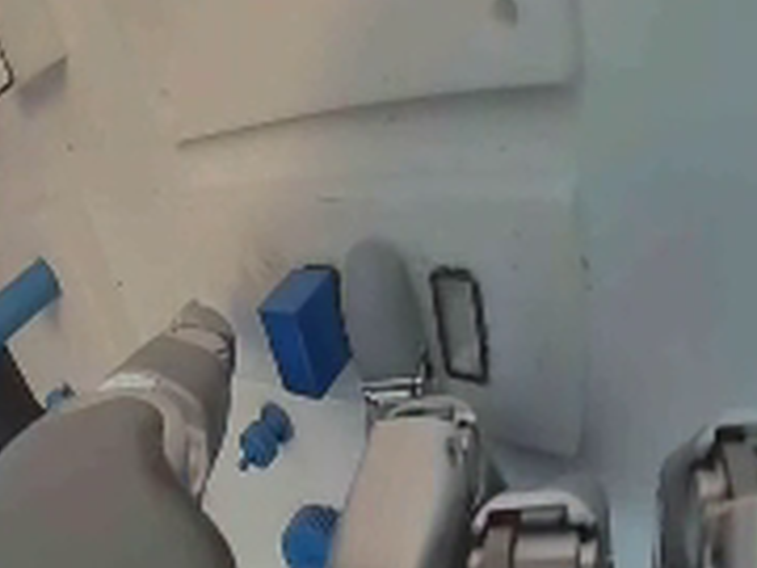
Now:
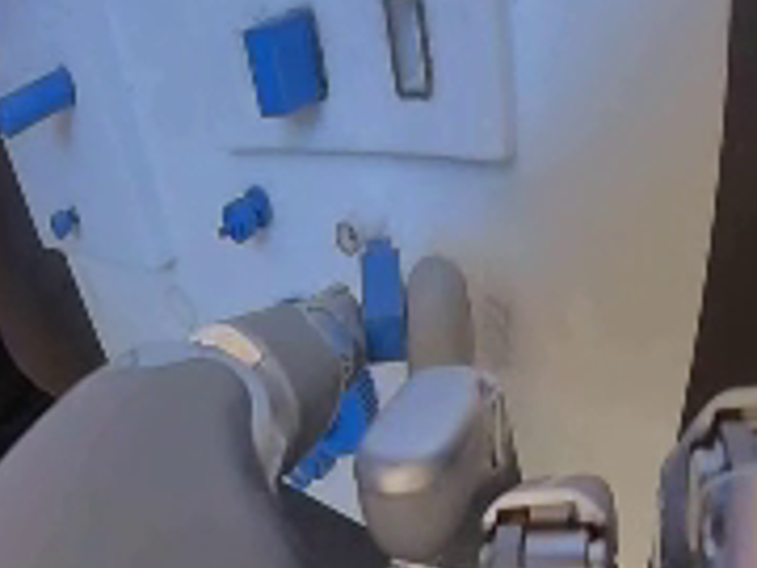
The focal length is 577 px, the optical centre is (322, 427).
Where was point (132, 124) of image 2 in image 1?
[127, 322]
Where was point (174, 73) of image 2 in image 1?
[171, 284]
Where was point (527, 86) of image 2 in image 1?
[600, 379]
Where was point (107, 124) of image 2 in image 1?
[100, 324]
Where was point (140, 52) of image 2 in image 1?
[130, 255]
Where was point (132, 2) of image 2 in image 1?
[115, 201]
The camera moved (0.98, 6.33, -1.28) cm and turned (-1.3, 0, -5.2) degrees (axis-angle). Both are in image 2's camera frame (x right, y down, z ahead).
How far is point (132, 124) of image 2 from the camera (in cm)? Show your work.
Match in image 1: (127, 322)
Lens distortion: too large to triangulate
Depth ≈ 24.0 cm
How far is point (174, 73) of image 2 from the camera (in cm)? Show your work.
Match in image 1: (171, 284)
Lens distortion: too large to triangulate
Depth ≈ 20.9 cm
